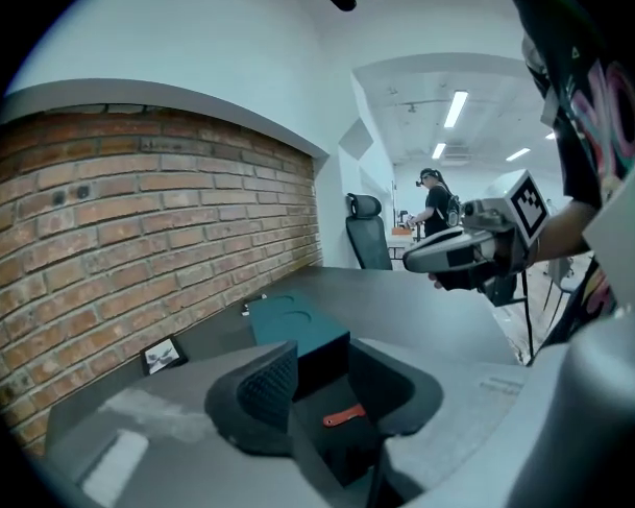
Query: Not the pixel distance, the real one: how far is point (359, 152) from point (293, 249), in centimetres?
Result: About 90.9 centimetres apart.
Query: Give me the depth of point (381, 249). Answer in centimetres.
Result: Depth: 104.8 centimetres.
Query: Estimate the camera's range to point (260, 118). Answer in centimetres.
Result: I'd estimate 45.0 centimetres.
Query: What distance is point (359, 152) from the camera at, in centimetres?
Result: Point (359, 152) sits about 106.6 centimetres away.
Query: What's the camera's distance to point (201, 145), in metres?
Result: Around 0.396 metres.
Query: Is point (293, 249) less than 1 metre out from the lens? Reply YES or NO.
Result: YES
